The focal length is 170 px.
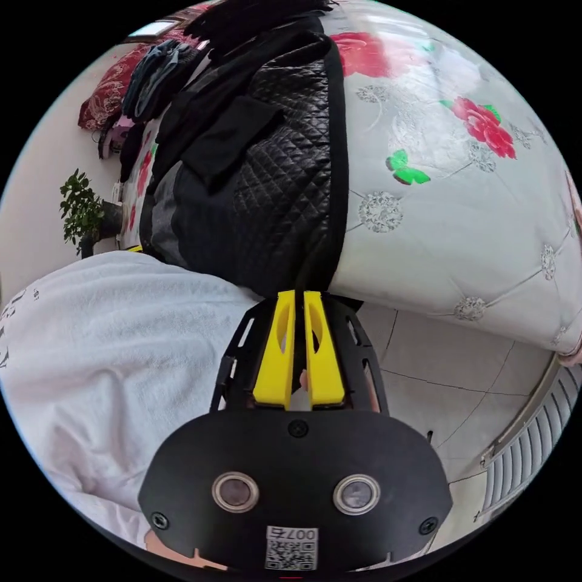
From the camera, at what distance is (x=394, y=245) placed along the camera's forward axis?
0.464ft

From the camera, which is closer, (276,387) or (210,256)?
(276,387)

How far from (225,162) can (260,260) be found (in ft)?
0.54

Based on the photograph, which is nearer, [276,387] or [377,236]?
[276,387]

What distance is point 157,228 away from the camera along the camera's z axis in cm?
33.0

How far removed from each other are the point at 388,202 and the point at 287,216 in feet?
0.35

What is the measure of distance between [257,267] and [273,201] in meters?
0.09

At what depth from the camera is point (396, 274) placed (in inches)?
5.96

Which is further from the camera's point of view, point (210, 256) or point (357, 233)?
point (210, 256)

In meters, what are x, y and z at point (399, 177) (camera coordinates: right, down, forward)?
(0.103, -0.114, 0.120)

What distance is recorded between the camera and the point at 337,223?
15.6 cm

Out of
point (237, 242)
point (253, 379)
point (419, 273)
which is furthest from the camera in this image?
point (237, 242)

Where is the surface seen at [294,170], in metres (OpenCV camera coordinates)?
(0.003, -0.135, 0.154)

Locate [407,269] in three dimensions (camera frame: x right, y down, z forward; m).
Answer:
(0.113, -0.026, 0.143)

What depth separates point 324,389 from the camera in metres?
0.06

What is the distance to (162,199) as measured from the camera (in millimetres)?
305

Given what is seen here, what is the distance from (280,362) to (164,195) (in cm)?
46.4

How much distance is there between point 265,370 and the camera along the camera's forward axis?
0.225 feet

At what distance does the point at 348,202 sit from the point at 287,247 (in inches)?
3.24

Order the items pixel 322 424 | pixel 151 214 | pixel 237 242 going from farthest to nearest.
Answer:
pixel 151 214 → pixel 237 242 → pixel 322 424

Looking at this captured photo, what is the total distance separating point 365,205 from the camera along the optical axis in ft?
0.47

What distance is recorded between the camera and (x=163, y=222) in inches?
12.27

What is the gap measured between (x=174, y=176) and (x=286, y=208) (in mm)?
312
